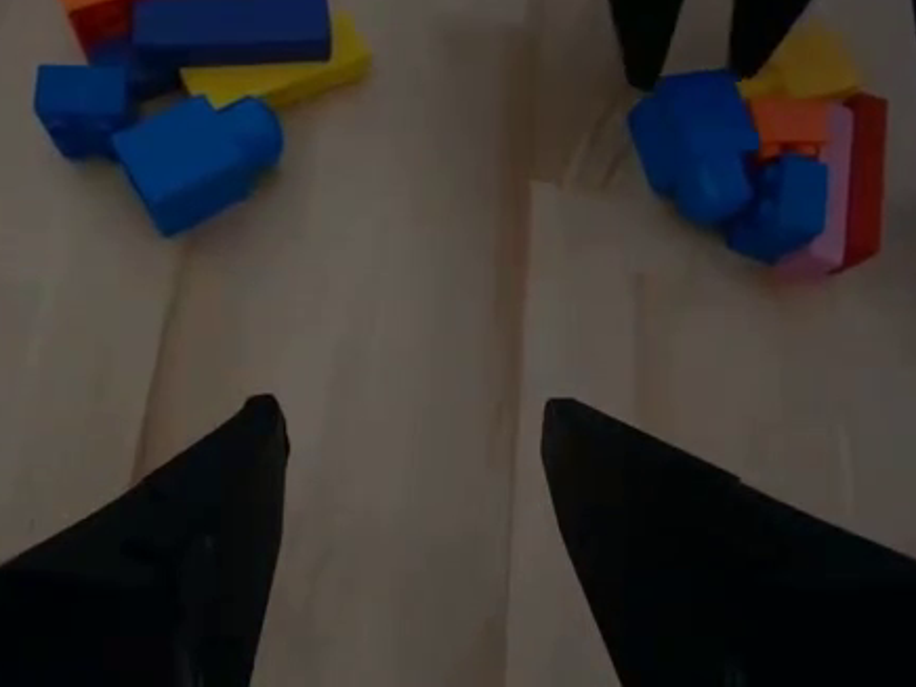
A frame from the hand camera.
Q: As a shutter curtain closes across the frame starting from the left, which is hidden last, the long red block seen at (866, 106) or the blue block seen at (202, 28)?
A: the long red block
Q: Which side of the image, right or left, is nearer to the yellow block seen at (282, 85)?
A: left
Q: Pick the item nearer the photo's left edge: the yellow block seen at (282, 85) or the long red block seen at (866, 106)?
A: the yellow block
